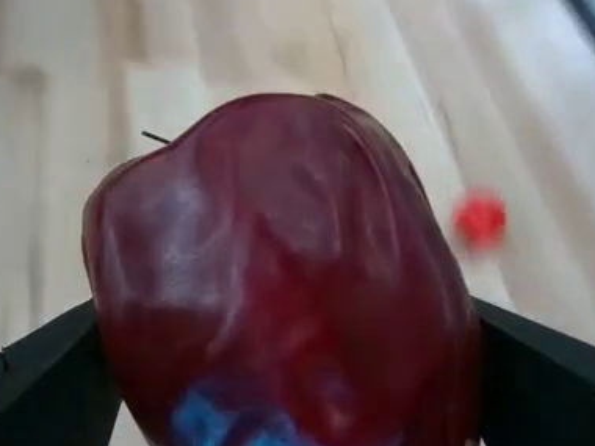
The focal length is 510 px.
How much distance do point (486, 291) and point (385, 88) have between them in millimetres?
131

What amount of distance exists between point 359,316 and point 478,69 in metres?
0.299

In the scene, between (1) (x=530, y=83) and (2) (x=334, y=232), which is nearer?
(2) (x=334, y=232)

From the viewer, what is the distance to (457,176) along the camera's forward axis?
0.941 ft

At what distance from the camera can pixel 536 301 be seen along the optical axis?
259 mm

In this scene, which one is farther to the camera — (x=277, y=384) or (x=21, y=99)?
(x=21, y=99)

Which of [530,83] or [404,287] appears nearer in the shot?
[404,287]

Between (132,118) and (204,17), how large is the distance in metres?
0.089

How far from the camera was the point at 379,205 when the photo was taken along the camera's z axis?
80 millimetres

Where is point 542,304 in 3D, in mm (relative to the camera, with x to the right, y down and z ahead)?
(118, 40, 259)

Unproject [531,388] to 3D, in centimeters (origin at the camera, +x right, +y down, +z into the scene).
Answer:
(3.6, 2.6, 8.2)

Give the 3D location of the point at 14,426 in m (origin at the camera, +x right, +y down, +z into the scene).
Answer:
(-0.034, 0.025, 0.058)

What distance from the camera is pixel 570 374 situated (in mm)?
74

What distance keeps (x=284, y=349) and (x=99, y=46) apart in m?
0.268

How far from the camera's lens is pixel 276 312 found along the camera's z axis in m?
0.071

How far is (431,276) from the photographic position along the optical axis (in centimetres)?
8.1

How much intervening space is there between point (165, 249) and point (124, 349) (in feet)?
0.055

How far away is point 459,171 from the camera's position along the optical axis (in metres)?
0.288

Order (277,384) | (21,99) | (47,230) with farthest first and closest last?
(21,99)
(47,230)
(277,384)

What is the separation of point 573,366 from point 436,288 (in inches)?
0.83

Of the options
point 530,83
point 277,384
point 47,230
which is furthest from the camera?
point 530,83

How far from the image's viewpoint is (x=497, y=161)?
29.8 centimetres

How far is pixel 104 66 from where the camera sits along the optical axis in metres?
0.275
